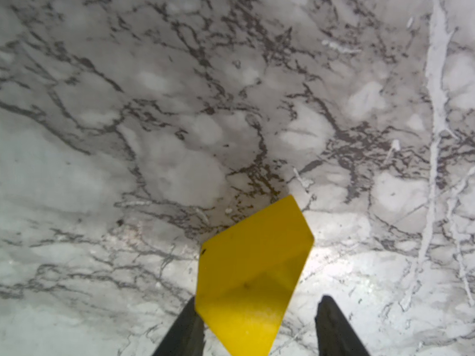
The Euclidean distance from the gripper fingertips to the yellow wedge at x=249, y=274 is 1.9 cm.
